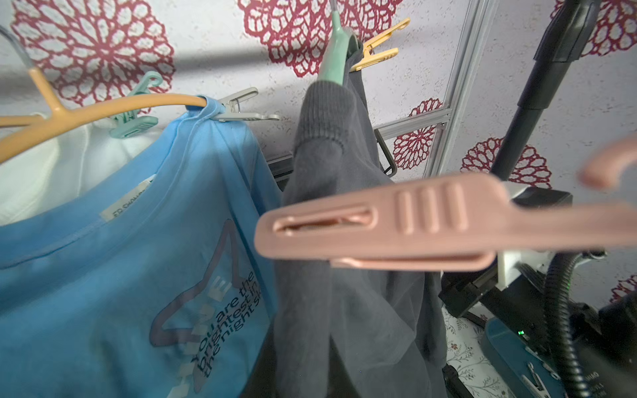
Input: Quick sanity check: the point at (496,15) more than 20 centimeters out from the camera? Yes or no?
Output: yes
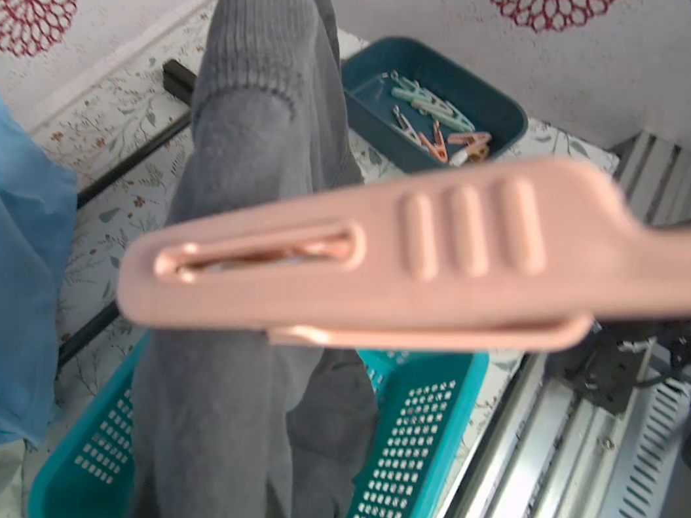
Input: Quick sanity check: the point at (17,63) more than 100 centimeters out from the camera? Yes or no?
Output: no
